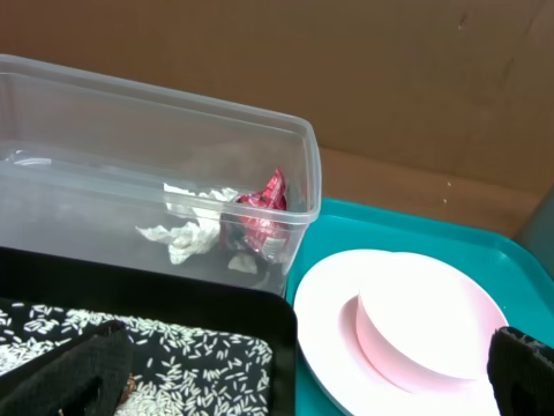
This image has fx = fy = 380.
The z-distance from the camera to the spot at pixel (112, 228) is 27.9 cm.
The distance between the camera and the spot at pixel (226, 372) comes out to 25.8 cm.
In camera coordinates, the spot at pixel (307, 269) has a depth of 36.1 cm.
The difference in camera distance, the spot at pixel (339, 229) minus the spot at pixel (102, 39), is -13.8 cm.
